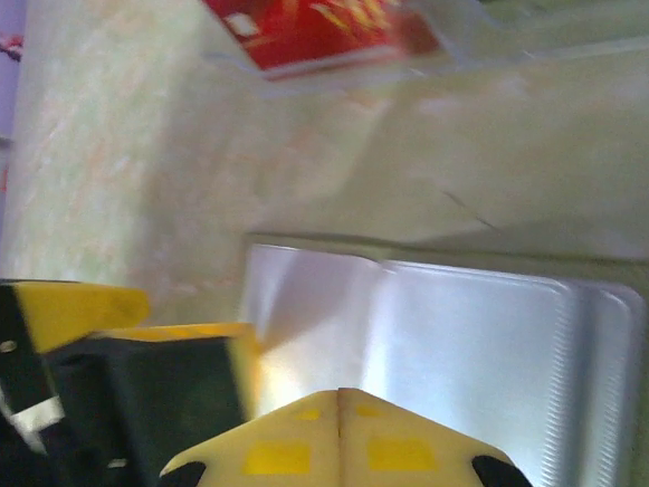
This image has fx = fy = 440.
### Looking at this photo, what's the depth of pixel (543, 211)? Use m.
0.114 metres

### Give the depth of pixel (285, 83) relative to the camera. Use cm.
18.9 centimetres

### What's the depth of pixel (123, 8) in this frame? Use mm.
318 millimetres

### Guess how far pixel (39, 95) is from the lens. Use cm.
44.4 centimetres

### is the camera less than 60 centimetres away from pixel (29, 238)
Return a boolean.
true

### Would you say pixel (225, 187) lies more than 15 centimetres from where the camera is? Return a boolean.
true

